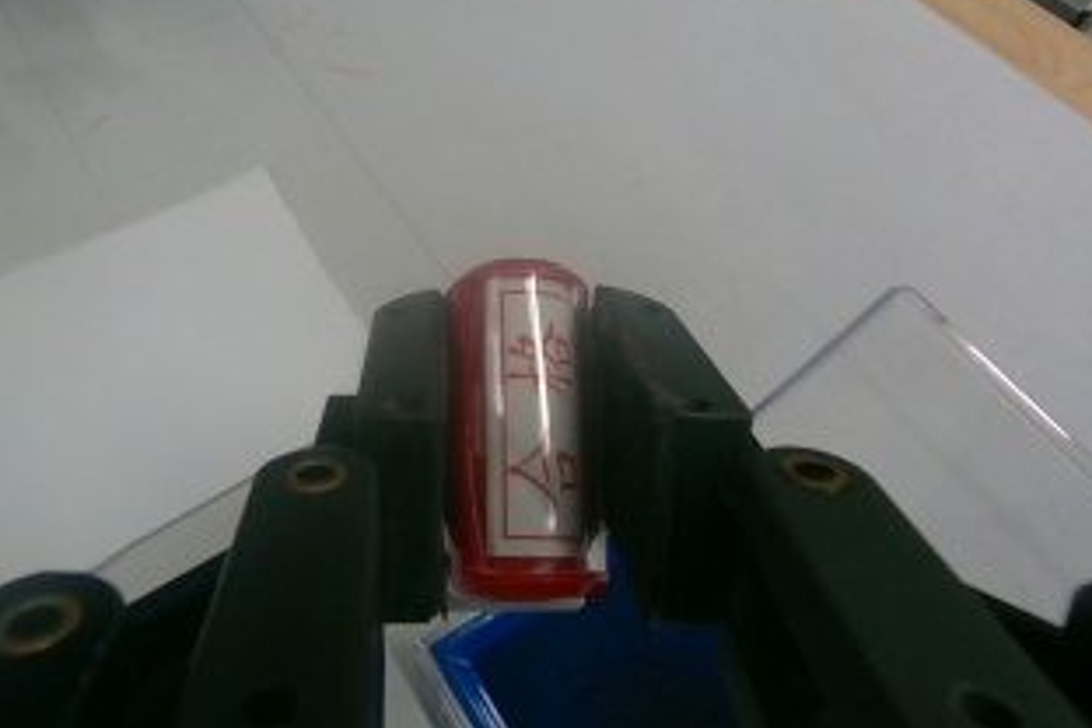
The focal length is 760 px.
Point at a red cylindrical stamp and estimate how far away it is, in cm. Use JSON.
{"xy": [519, 526], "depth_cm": 8.6}
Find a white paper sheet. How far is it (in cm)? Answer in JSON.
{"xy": [99, 386], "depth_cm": 23.4}
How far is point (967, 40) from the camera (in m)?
0.368
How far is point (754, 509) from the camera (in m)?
0.069
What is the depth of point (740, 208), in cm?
29.6
